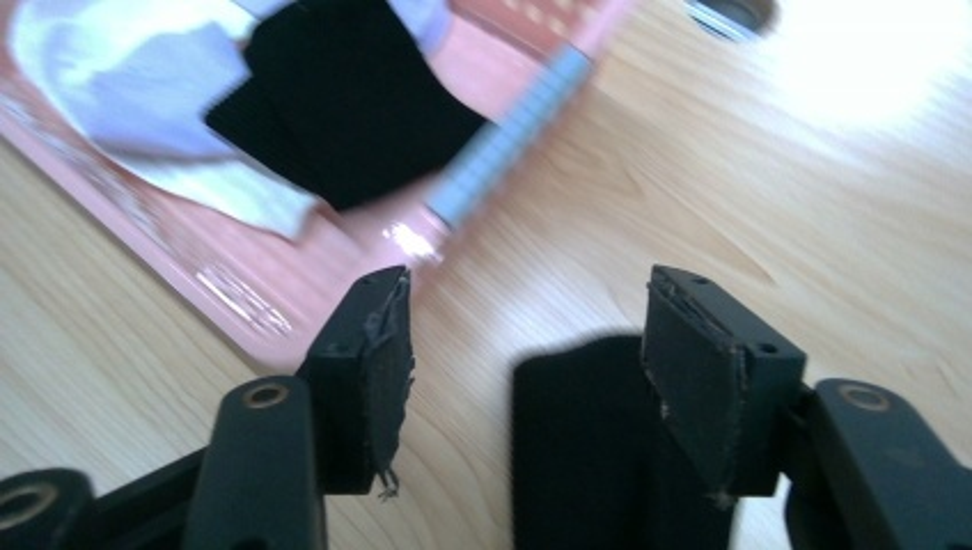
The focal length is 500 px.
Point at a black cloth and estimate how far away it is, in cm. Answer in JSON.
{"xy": [342, 115], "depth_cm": 24.8}
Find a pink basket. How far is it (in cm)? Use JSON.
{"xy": [264, 283], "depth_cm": 23.6}
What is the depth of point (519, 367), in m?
0.222
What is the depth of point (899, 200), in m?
0.241
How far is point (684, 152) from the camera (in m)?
0.252
